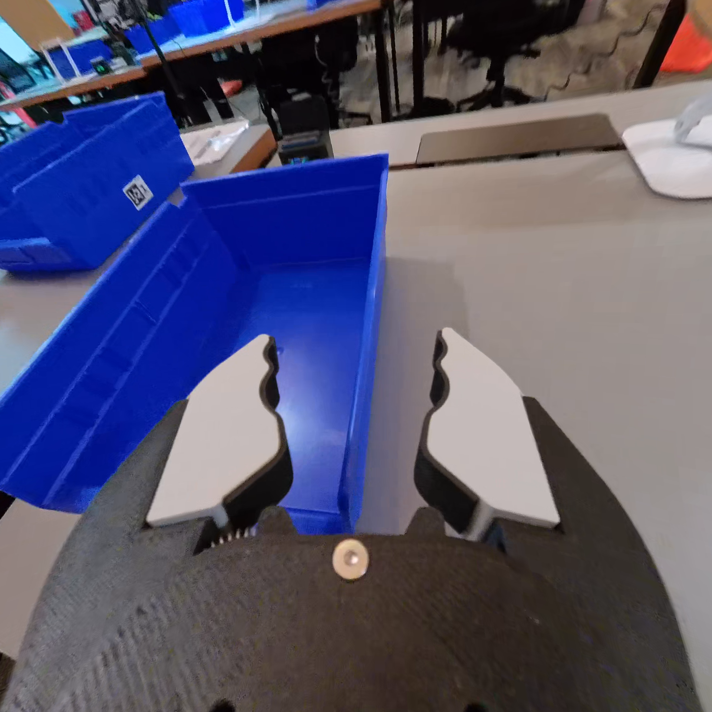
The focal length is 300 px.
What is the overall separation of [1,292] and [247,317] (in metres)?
0.41

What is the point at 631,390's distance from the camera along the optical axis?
0.21 metres

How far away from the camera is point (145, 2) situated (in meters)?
1.89

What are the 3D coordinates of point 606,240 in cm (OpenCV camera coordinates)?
(24.3, -11.2, 29.0)

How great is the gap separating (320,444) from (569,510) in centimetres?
18.1

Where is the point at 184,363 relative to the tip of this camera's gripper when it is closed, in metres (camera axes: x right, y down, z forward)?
(-0.159, 0.016, 0.134)

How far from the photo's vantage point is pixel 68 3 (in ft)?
13.73

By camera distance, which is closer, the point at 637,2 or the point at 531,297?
the point at 531,297

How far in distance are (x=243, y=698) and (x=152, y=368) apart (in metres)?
0.26

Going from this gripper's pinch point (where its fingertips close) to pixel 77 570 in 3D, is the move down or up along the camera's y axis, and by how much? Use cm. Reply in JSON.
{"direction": "down", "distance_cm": 4.6}

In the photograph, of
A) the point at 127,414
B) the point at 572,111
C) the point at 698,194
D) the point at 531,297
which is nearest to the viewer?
the point at 127,414

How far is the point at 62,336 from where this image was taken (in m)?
0.19

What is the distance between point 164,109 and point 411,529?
24.92 inches

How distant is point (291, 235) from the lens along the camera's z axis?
327 mm

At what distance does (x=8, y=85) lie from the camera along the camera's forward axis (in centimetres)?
356.6

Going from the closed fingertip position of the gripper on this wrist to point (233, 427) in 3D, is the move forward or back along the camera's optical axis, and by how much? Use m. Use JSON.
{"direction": "back", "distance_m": 0.065}

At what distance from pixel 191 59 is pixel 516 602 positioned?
221.1 centimetres

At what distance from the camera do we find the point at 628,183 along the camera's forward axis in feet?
1.09

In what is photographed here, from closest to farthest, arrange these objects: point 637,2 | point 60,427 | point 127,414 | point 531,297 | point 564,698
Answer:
point 564,698 < point 60,427 < point 127,414 < point 531,297 < point 637,2

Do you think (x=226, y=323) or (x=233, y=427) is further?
(x=226, y=323)

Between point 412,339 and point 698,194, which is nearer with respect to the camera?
point 412,339

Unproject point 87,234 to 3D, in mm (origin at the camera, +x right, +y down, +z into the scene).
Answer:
(-330, -149, 368)

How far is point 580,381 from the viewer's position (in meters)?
0.22

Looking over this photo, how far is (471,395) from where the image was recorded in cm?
9.0

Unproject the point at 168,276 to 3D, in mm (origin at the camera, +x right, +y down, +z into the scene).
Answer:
(-169, -72, 270)

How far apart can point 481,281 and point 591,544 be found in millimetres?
269

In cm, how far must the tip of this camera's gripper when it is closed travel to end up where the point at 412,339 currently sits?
13.3
